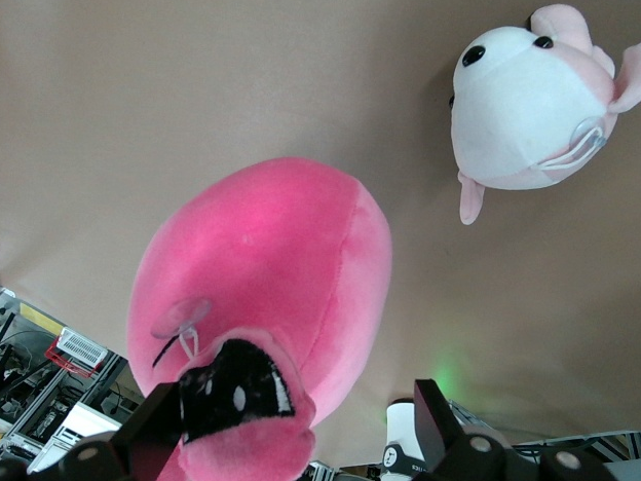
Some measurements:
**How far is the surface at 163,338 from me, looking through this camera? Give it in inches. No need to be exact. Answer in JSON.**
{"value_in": 7}

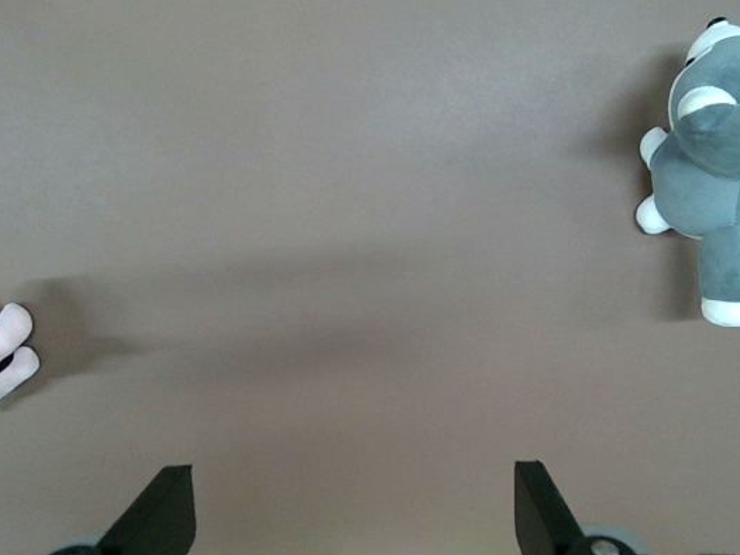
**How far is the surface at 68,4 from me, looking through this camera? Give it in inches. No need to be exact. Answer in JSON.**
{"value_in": 23}

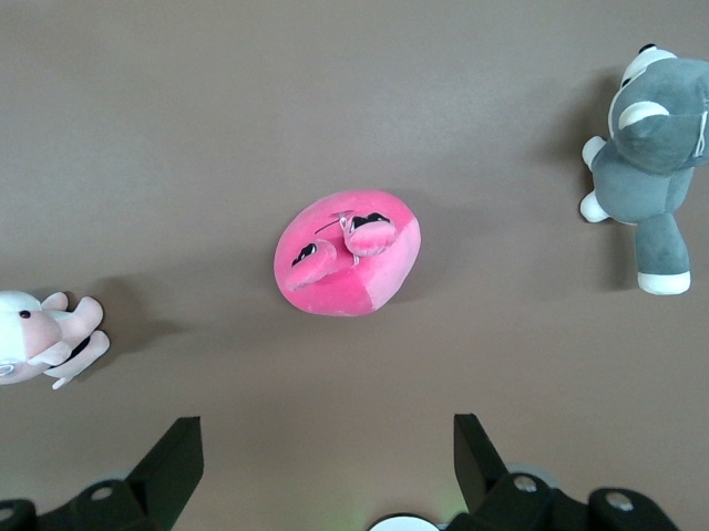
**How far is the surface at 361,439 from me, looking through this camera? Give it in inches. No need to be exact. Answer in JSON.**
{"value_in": 26}

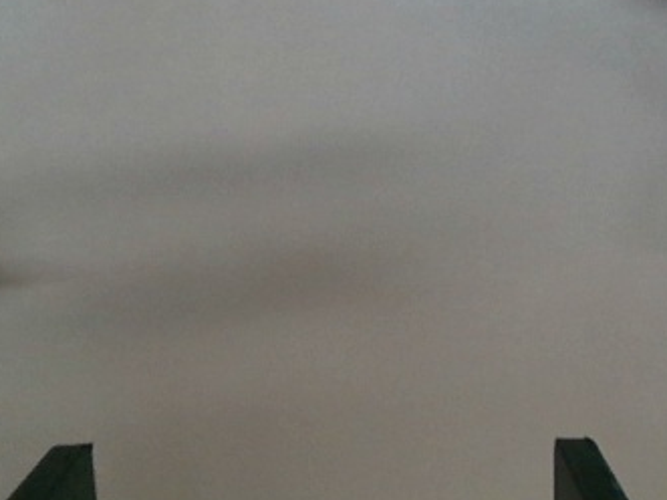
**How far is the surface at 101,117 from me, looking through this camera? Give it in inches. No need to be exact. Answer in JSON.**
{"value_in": 25}

